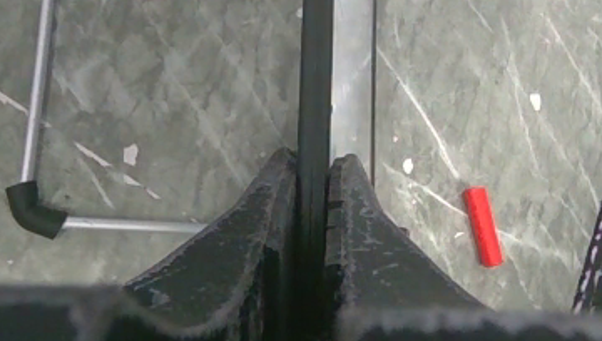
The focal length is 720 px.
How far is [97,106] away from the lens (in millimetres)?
301

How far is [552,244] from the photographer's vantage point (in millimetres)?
411

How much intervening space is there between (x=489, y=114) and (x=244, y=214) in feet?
1.047

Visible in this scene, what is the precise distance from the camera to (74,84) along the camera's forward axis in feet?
0.975

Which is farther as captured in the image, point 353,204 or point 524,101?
point 524,101

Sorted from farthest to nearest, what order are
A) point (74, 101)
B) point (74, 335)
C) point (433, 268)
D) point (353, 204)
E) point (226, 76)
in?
point (226, 76), point (74, 101), point (353, 204), point (433, 268), point (74, 335)

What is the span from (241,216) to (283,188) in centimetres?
1.4

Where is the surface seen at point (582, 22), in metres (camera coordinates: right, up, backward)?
(0.185, 0.096, -0.454)

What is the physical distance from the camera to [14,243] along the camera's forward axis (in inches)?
11.04

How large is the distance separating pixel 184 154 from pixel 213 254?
0.740ft

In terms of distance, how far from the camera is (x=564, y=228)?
418 mm

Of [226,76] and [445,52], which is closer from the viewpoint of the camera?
[226,76]

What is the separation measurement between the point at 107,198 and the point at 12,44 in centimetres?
7.1

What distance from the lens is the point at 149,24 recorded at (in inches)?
12.43

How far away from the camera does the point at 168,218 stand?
0.309 meters

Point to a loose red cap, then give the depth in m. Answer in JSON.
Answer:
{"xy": [482, 226], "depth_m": 0.380}

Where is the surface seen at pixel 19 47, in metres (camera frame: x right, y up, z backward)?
(-0.111, 0.049, -0.289)

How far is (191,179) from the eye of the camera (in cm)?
31.6
